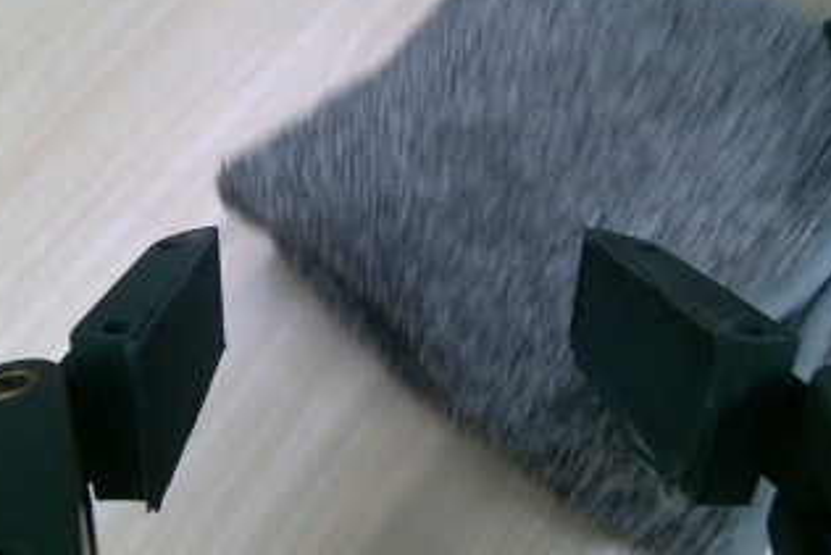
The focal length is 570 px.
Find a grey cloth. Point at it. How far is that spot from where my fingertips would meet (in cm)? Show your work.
Where the fingertips would meet: at (398, 277), depth ≈ 11.4 cm
Grey cloth: at (611, 96), depth ≈ 14.4 cm
Forward = object depth - fingertip depth = 14.4 - 11.4 = 3.0 cm
Right of the fingertips ≈ 5.7 cm
Down from the fingertips ≈ -4.4 cm
Total distance = sqrt(forward^2 + right^2 + down^2) = sqrt(3.0^2 + 5.7^2 + (-4.4)^2) = 7.8 cm
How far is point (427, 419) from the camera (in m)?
0.14
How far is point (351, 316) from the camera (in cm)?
15.1
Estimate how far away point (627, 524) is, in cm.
12.2
